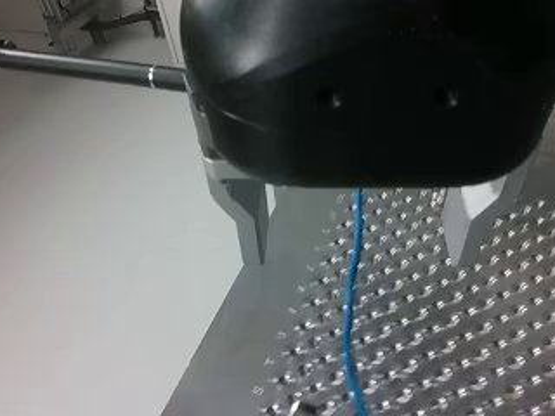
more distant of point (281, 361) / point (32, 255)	point (32, 255)
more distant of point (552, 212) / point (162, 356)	point (162, 356)
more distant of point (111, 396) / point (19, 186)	point (19, 186)
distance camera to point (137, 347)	117.8 centimeters
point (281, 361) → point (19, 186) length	154.7 centimeters
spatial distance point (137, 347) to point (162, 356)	6.3 centimeters
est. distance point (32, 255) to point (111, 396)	51.7 centimeters
